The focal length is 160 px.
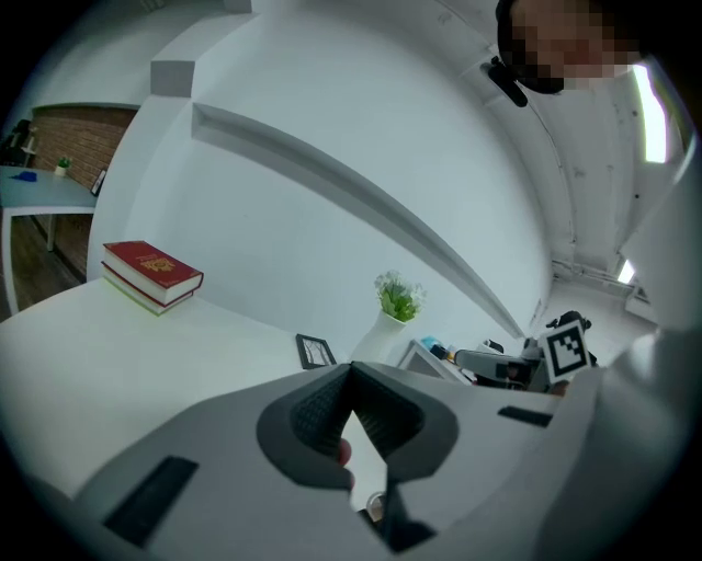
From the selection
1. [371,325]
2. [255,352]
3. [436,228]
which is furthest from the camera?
[371,325]

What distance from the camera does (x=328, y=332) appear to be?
1062 millimetres

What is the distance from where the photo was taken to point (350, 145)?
684 mm

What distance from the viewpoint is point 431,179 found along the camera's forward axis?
0.85 metres

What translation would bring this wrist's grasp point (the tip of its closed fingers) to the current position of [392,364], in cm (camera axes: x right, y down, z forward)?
(36.3, 66.7, 121.3)

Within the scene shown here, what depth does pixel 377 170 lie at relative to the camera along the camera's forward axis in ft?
2.47

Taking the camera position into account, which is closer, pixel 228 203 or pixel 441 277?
pixel 228 203

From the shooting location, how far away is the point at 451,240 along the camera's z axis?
100.8cm

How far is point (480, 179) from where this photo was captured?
3.203 ft

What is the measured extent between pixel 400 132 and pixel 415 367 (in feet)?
5.82

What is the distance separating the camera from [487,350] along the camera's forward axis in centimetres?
86.7

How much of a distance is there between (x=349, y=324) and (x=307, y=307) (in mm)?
309

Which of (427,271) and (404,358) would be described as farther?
(404,358)

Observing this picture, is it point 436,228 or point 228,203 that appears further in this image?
point 436,228

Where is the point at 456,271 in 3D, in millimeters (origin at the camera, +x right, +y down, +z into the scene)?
(916, -88, 1265)

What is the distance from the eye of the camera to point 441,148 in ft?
2.70

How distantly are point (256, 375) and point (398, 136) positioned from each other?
121.0 cm

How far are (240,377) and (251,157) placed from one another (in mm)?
992

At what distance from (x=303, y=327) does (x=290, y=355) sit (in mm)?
585

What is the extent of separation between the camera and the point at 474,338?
1.65 m

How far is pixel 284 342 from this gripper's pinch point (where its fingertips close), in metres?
0.45

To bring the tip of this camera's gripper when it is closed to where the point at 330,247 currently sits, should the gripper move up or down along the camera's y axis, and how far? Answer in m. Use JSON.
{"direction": "up", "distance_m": 0.249}

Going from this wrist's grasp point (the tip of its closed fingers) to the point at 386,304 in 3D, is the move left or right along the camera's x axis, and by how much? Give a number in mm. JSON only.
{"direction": "right", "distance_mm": 84}

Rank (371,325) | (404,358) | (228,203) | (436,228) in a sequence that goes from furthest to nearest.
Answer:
(404,358) > (371,325) > (436,228) > (228,203)

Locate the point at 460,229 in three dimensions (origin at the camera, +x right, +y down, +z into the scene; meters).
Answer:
(0.781, -0.367, 1.013)

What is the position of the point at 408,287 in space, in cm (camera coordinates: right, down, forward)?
(13.8, 1.5, 37.4)

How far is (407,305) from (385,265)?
692 mm
